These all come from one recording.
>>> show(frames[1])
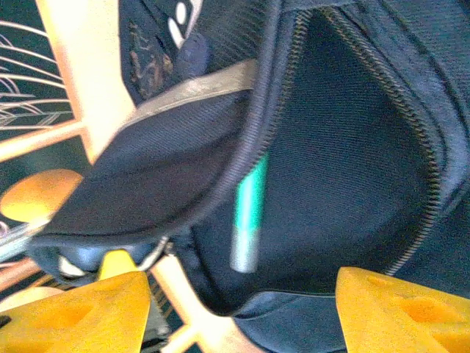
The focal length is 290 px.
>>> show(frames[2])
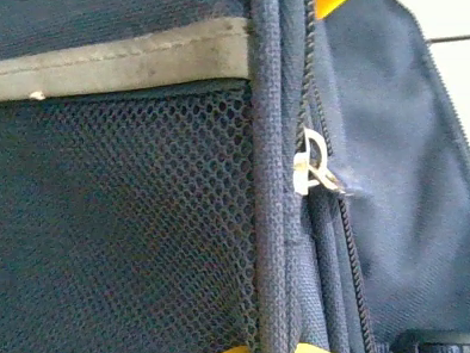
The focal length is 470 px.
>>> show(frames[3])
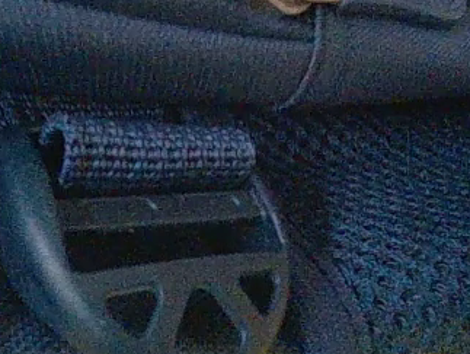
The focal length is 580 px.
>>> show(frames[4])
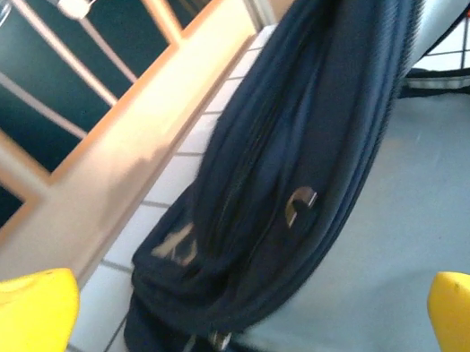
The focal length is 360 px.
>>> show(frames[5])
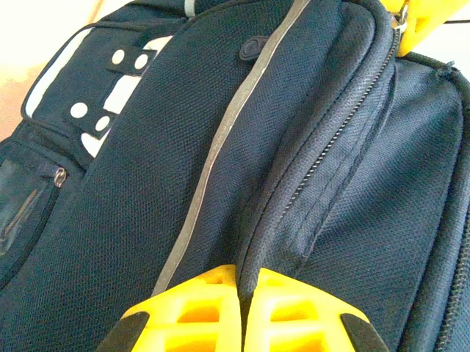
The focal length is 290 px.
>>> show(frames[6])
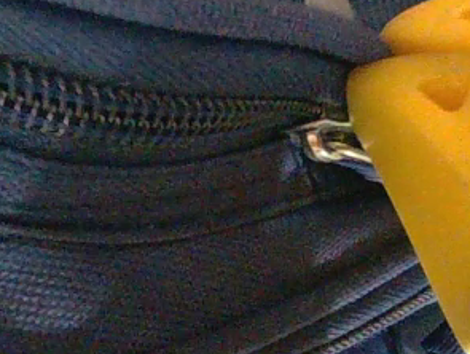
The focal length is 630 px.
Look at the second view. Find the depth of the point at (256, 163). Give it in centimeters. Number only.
7.9
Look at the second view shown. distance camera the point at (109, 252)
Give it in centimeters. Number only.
10.5
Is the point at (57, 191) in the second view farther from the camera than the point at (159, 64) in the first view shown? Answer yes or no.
No.
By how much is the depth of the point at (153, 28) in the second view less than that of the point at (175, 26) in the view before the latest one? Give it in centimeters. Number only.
15.0
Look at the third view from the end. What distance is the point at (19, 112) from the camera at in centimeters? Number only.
44.0
